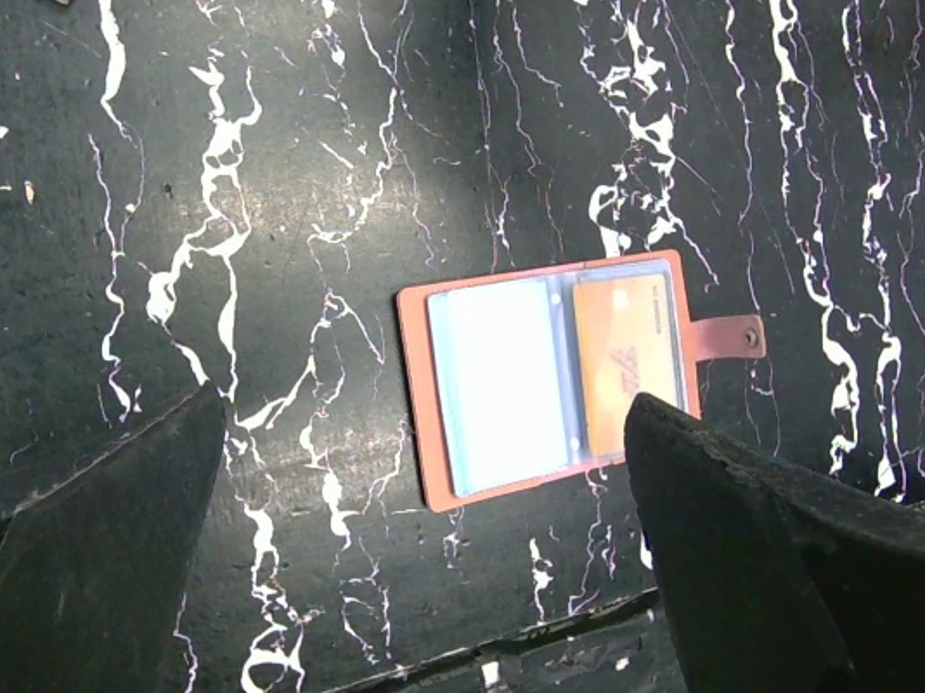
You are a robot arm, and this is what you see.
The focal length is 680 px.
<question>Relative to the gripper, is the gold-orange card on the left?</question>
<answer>No</answer>
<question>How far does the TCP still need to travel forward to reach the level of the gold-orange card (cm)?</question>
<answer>Roughly 14.0 cm.</answer>
